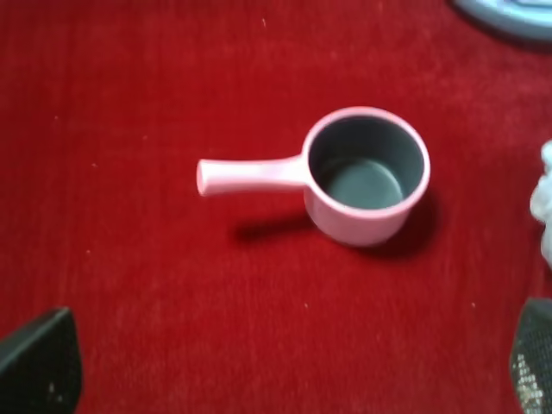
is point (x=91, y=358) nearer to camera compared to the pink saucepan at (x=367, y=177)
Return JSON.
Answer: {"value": true}
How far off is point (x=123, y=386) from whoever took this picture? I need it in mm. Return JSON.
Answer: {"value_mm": 341}
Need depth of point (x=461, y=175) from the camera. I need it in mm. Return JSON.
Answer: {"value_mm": 420}
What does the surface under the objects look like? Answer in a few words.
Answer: A red, fabric-like surface.
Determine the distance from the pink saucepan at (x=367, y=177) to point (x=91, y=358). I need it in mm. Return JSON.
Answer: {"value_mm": 239}
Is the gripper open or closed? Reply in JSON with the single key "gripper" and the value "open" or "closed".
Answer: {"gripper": "open"}
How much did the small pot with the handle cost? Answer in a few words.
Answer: Can't tell from the photo.
